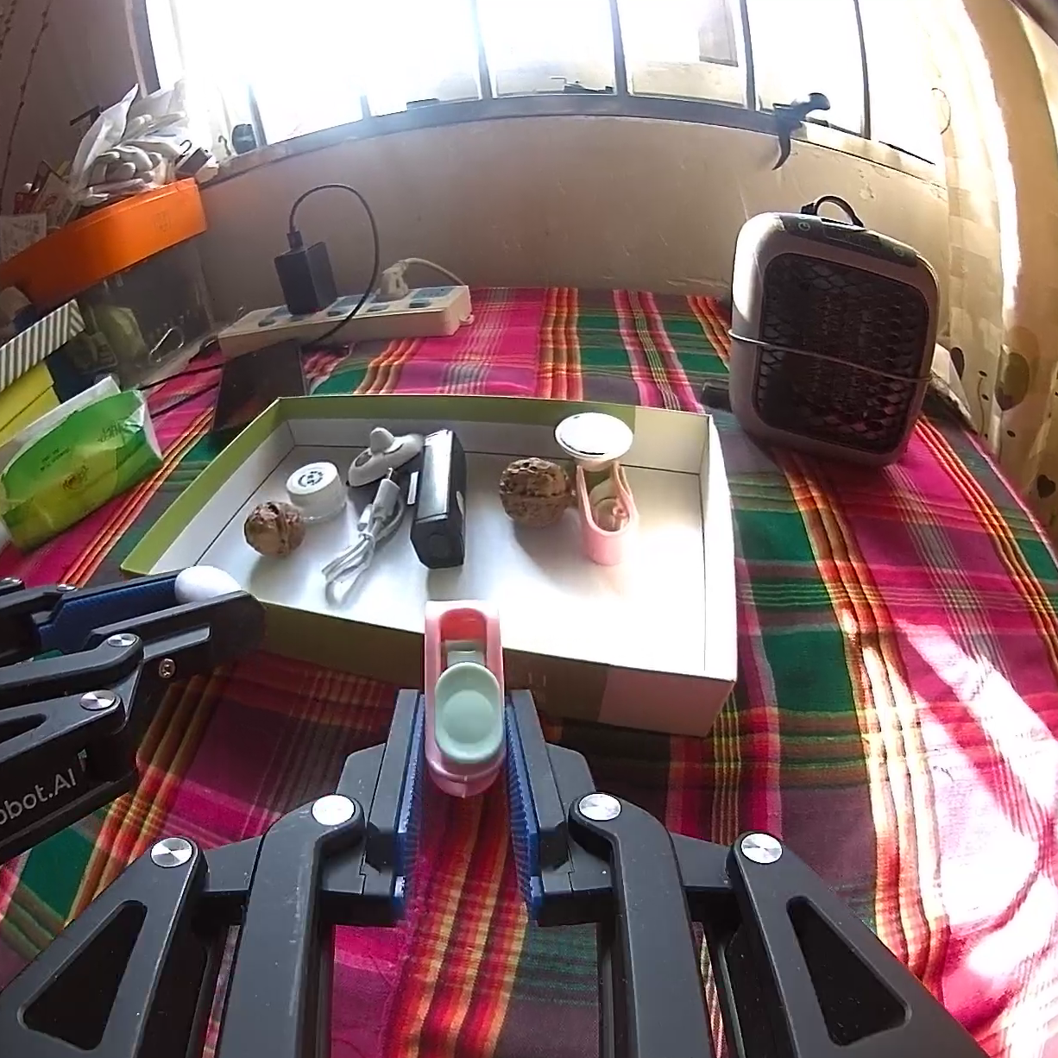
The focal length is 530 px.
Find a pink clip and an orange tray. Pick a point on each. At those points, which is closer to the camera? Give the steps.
Pink clip: at (463, 724), depth ~ 10.7 cm
Orange tray: at (118, 237), depth ~ 38.2 cm
Comparison: 10.7 < 38.2
Closer to the camera: pink clip
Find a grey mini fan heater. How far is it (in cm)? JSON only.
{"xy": [833, 330], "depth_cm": 19.5}
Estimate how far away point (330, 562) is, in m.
0.225
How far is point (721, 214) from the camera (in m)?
0.407
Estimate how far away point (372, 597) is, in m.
0.219
